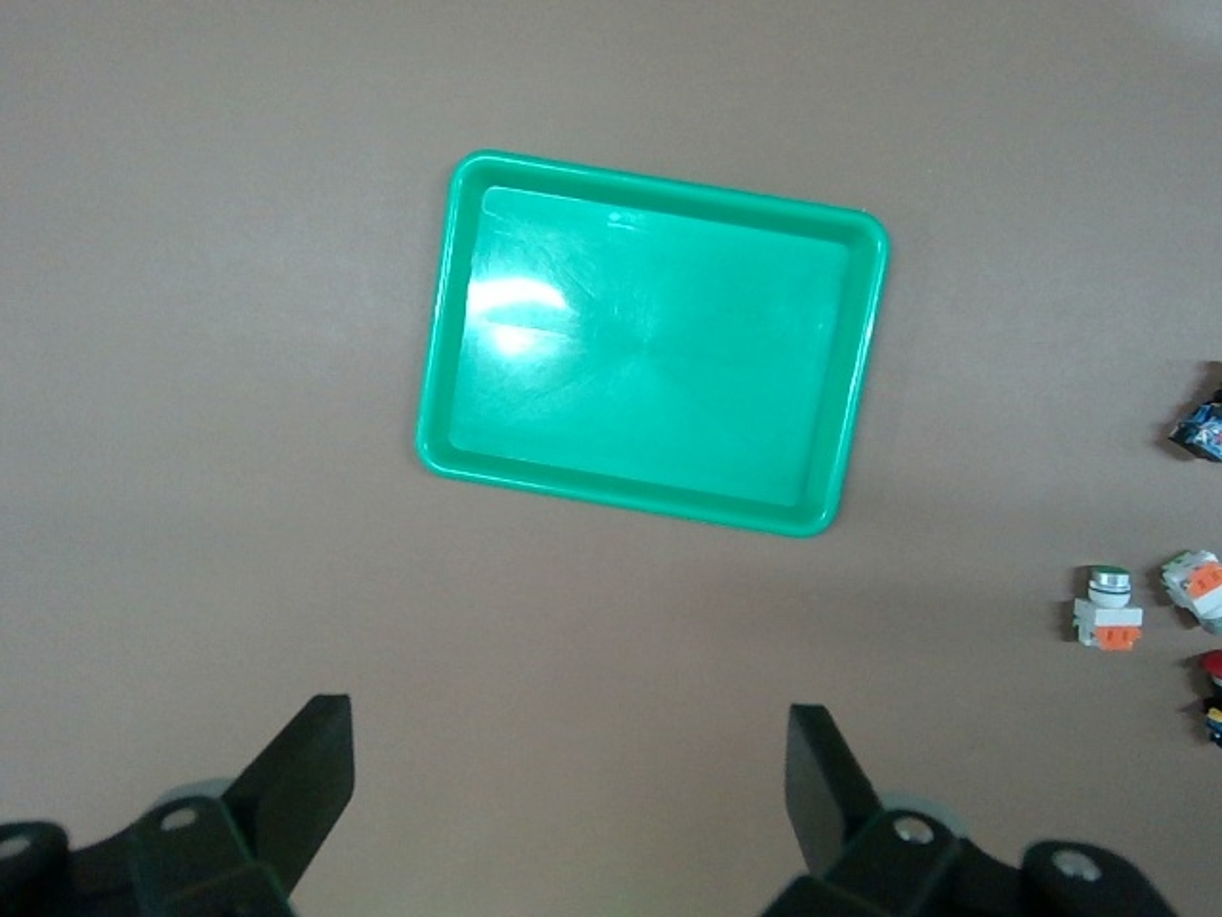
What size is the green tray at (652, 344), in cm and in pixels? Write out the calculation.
Real size ≈ 33.5 cm
Opposite edges: (437, 308), (862, 379)
Size in the image = √((862 − 437)² + (379 − 308)²) = 431 px
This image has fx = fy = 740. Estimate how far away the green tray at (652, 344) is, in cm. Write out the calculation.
Depth = focal length × real size / size in the image = 740 × 33.5 / 431 = 57.5 cm
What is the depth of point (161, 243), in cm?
59.6
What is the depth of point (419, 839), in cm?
65.4
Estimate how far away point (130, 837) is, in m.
0.102
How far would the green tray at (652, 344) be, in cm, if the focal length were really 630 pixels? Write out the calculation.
Depth = focal length × real size / size in the image = 630 × 33.5 / 431 = 49.0 cm
